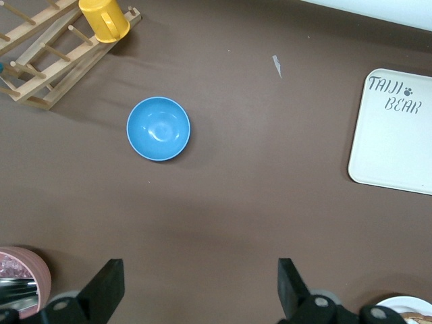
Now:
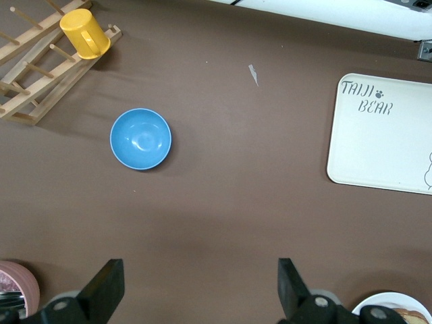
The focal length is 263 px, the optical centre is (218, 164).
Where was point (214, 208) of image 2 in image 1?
[230, 202]
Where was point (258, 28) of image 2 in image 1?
[284, 17]
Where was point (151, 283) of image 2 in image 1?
[163, 276]
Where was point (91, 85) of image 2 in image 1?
[108, 70]
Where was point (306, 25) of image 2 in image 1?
[335, 15]
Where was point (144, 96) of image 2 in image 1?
[163, 84]
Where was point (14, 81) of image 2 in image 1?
[28, 63]
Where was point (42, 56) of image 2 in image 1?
[58, 37]
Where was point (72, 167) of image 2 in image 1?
[86, 155]
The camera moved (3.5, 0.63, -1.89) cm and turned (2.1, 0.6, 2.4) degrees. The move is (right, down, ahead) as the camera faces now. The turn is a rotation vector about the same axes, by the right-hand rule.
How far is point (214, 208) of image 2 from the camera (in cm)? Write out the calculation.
Match in image 1: (230, 202)
Lens distortion: small
Corrected for the turn = (230, 202) rotated by (-2.1, -0.6, -2.4) degrees = (229, 211)
Parallax in x = 229 - 214 = 15 px
Pixels from centre = 229 - 218 = 11 px
Depth = (focal length * move right - pixels from centre * move ahead) / parallax = (263 * 3.5 - 11 * (-1.89)) / 15 = (920.5 - (-20.79)) / 15 = 941.29 / 15 = 62.8 cm
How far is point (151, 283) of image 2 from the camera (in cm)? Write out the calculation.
Match in image 1: (163, 276)
Lens distortion: small
Corrected for the turn = (163, 276) rotated by (-2.1, -0.6, -2.4) degrees = (164, 290)
Parallax in x = 164 - 151 = 13 px
Pixels from centre = 164 - 218 = -54 px
Depth = (focal length * move right - pixels from centre * move ahead) / parallax = (263 * 3.5 - (-54) * (-1.89)) / 13 = (920.5 - 102.06) / 13 = 818.44 / 13 = 63.0 cm
